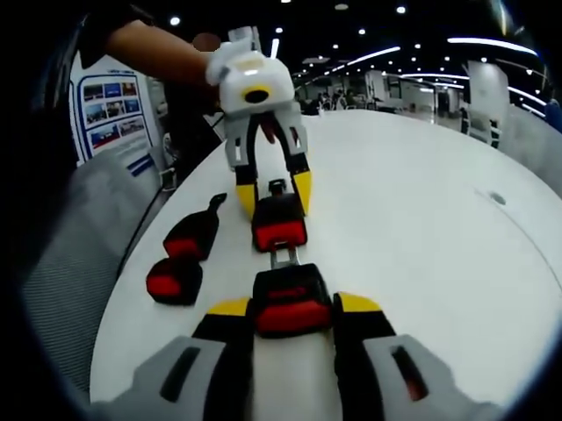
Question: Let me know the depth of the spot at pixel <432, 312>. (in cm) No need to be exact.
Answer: 9 cm.

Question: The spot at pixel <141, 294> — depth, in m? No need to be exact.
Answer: 0.15 m.

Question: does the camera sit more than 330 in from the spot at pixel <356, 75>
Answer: No.

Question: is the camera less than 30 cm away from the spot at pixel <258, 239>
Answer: Yes.

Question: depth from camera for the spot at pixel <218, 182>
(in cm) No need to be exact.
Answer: 37 cm.

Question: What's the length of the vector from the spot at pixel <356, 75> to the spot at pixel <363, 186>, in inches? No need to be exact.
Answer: 261 in.

